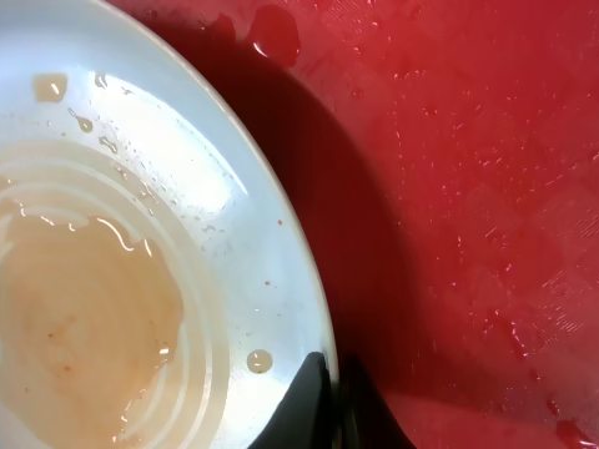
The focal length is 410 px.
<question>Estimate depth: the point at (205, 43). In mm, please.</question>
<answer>100 millimeters.</answer>
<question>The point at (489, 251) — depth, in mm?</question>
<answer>84 millimeters.</answer>
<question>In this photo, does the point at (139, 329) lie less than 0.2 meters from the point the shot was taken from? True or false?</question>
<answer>True.</answer>
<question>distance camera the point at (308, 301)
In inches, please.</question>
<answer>3.7 inches.</answer>
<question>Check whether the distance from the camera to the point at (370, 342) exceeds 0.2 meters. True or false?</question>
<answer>False.</answer>
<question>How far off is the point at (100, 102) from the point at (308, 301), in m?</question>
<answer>0.073 meters.</answer>
